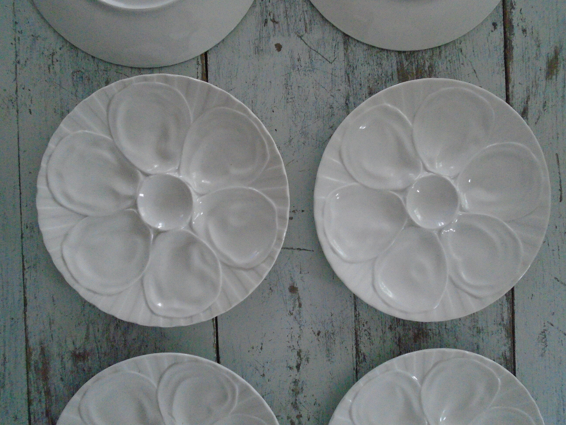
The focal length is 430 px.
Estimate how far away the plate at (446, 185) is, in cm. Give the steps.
Edge pixels: (430, 78), (430, 322)
Actual span: about 25.2 cm
Span in pixels = 322 - 78 = 244 px
Depth = focal length * actual span / span in pixels = 430 * 25.2 / 244 = 44.4 cm
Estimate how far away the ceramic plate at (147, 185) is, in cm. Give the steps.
Edge pixels: (35, 200), (288, 200)
Actual span: about 25.4 cm
Span in pixels = 288 - 35 = 253 px
Depth = focal length * actual span / span in pixels = 430 * 25.4 / 253 = 43.2 cm
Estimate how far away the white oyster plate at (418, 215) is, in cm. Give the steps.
Edge pixels: (428, 79), (428, 322)
Actual span: about 25.2 cm
Span in pixels = 322 - 79 = 243 px
Depth = focal length * actual span / span in pixels = 430 * 25.2 / 243 = 44.6 cm
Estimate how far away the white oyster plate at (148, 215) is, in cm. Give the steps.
Edge pixels: (37, 200), (289, 200)
Actual span: about 25.3 cm
Span in pixels = 289 - 37 = 252 px
Depth = focal length * actual span / span in pixels = 430 * 25.3 / 252 = 43.2 cm
